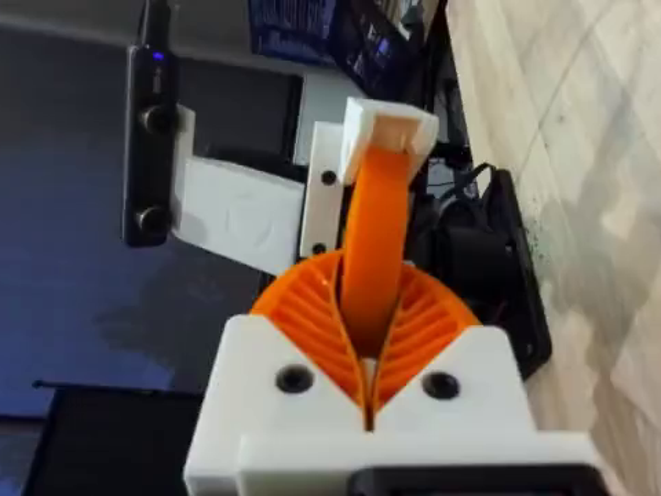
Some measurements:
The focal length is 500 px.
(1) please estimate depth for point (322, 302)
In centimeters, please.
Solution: 14.5
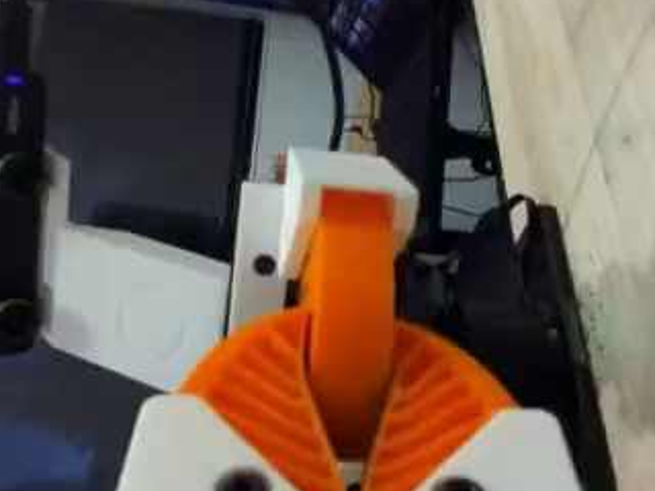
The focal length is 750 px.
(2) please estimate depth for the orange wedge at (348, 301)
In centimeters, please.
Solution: 14.6
